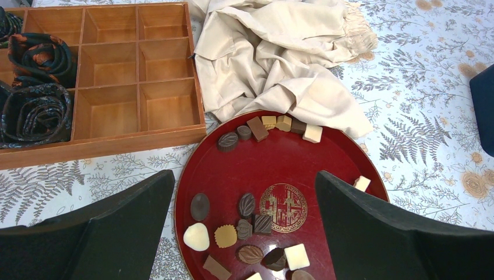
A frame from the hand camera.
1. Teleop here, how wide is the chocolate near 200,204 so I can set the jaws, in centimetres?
The chocolate near 200,204: about 2.4 centimetres.
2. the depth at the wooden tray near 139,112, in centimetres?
It's about 34.8 centimetres away.
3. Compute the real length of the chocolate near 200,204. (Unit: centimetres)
Somewhere around 3.6 centimetres.
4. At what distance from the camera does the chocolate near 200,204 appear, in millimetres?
Maybe 331 millimetres.
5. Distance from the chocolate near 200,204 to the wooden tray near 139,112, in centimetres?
Roughly 15.3 centimetres.
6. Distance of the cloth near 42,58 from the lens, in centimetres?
Approximately 33.8 centimetres.
